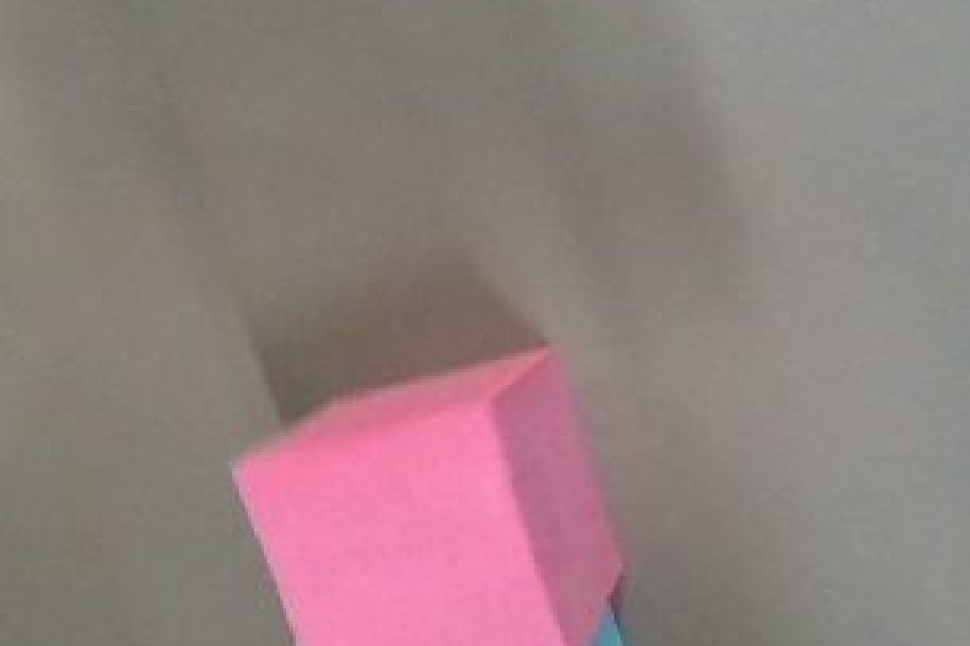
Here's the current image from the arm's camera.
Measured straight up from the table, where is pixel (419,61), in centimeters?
0.0
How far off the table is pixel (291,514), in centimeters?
5.9
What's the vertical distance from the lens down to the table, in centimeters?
28.9
